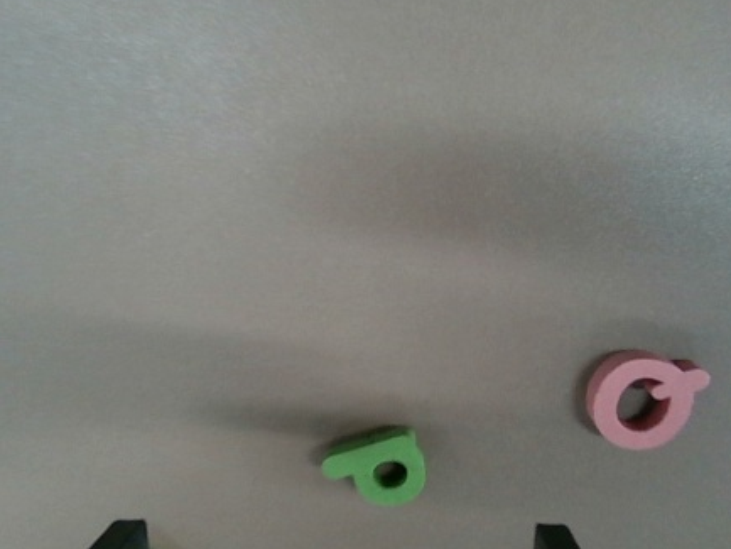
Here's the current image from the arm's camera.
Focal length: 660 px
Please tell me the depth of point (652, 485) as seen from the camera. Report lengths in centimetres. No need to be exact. 22 cm
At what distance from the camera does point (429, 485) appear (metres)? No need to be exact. 0.23 m
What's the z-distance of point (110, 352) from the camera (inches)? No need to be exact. 9 in
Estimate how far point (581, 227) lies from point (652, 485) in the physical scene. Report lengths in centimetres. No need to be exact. 10 cm
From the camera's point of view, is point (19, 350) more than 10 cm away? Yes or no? Yes
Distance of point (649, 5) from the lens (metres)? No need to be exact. 0.19 m
